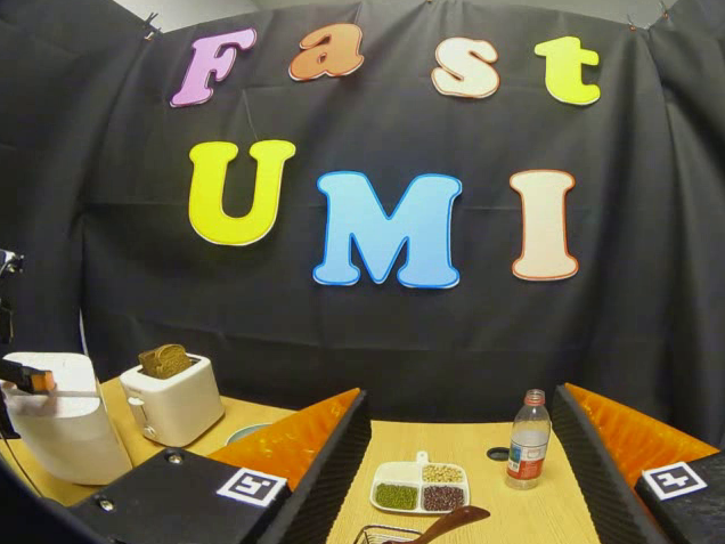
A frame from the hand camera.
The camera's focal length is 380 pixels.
Operator: Need the closer of pixel <233, 172> and pixel <613, 267> to the camera.
Robot: pixel <613, 267>
Operator: I need to know which of pixel <556, 344> and pixel <269, 180> is farther from the camera.
Robot: pixel <269, 180>
Operator: Depth reading at pixel <508, 7>?
Robot: ~82.3 cm
Operator: Measure how far pixel <613, 267> and pixel <233, 172> are from each other.
Robot: ~105.0 cm
Operator: how far is pixel <508, 7> from pixel <398, 276> in real life
Robot: ~104.7 cm
Operator: Compute the depth of pixel <398, 276> in camera coordinates.
Robot: ~87.3 cm
Operator: i need the depth for pixel <241, 329>
Robot: ~97.9 cm
Operator: What is the Euclidean distance between pixel <241, 329> and pixel <556, 344>?
Robot: ~83.1 cm
